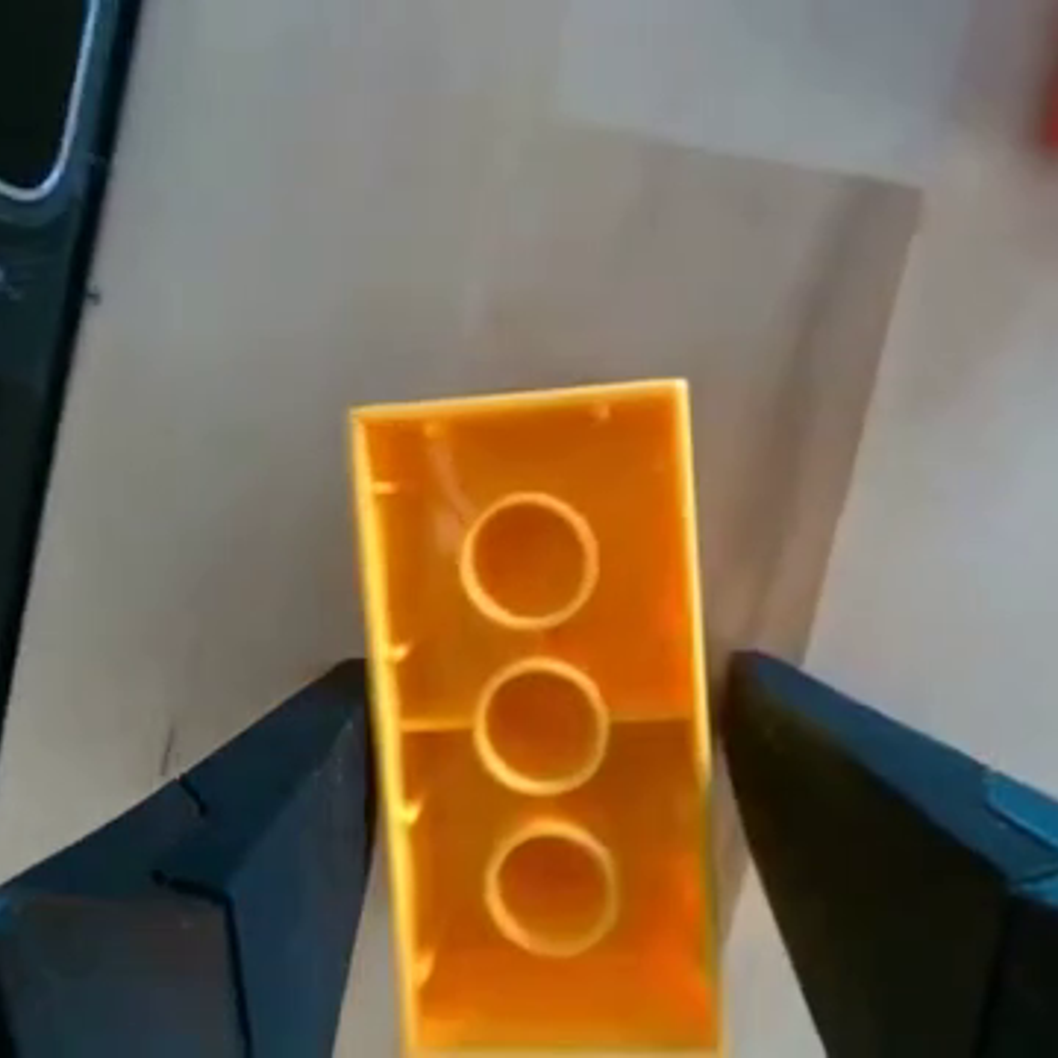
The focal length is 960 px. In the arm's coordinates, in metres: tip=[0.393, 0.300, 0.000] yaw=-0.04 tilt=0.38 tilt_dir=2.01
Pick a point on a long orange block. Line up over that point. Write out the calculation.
Long orange block: at (527, 486)
Where the gripper would land: (566, 696)
Error right in the image ~ -0.003 m
Error up in the image ~ 0.024 m
Image right, in the arm's axes = (cos(yaw), sin(yaw)) = (cos(-0.04), sin(-0.04)) = (0.999, -0.040)
Image up, in the arm's axes = (-sin(yaw), cos(yaw)) = (0.040, 0.999)
Move = error right * image right + error up * image up = -0.003 * (0.999, -0.040) + 0.024 * (0.040, 0.999) = (-0.002, 0.024) m
Goal = tip + move = (0.393, 0.300) + (-0.002, 0.024) = (0.391, 0.324) m
Length of the move = sqrt((-0.002)**2 + 0.024**2) = 0.024 m
Already lined up (within 0.02 m)? 0.024 >= 0.02, so no
